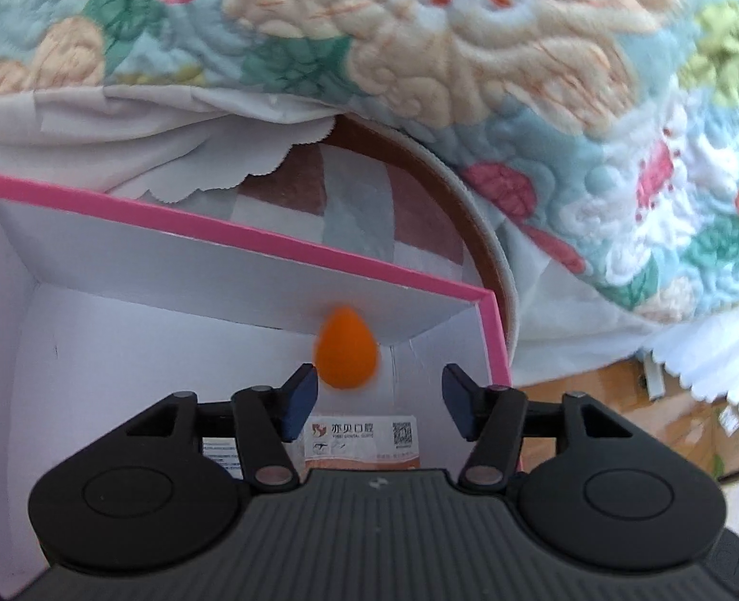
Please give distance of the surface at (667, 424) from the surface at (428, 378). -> 821 mm
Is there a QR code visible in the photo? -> Yes, a QR code is printed on a small white card or packet.
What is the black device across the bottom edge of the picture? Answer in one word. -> Gripper
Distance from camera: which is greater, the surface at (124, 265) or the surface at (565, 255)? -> the surface at (565, 255)
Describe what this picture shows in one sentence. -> A black gripper reaches over a white box with a pink rim that holds an orange teardrop-shaped object and a printed card or packet, with colourful floral quilted fabric beside it.
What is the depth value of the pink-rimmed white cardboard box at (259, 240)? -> 144 mm
